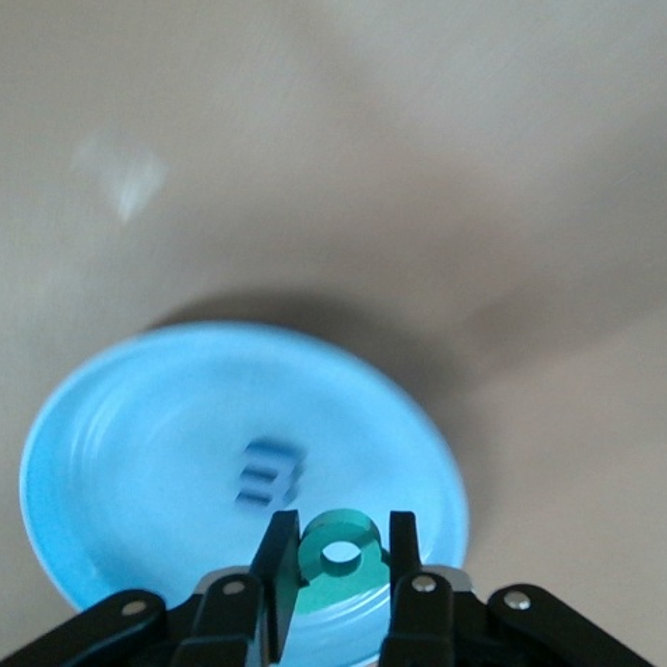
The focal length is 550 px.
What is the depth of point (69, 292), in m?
0.224
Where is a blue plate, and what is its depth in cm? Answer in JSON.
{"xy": [146, 448], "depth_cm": 24.6}
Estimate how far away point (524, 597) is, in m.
0.108
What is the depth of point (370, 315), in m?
0.224
